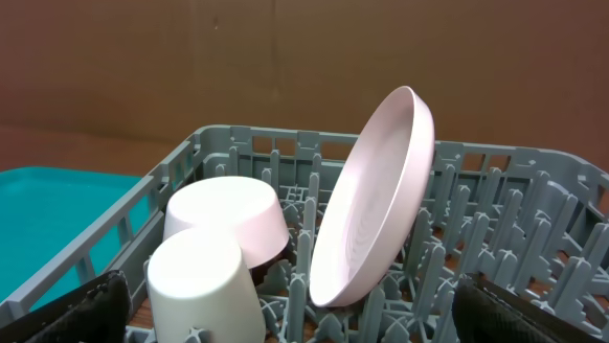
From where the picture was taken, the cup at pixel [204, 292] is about 0.190 m away.
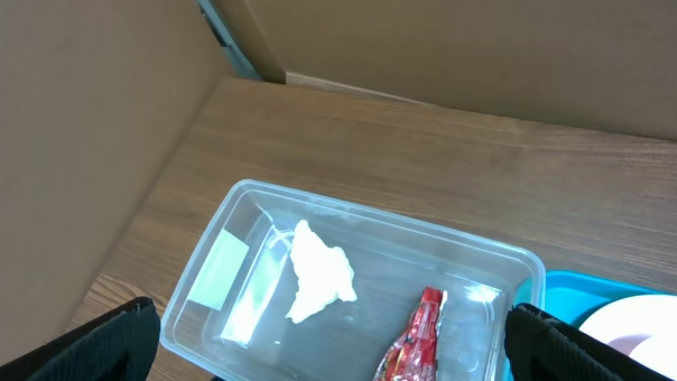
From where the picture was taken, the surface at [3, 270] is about 0.422 m away.
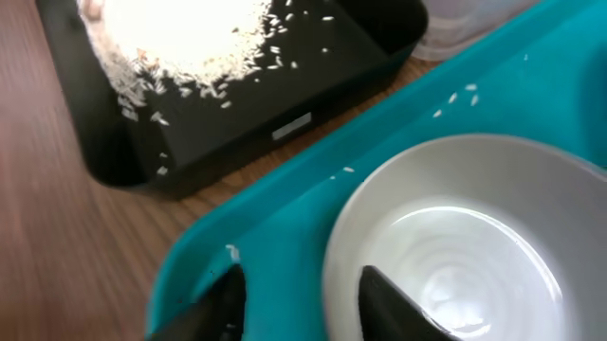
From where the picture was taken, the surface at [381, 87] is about 0.180 m away.
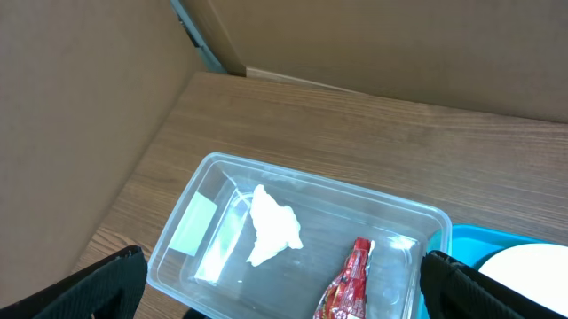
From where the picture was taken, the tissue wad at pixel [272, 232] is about 0.388 m away.
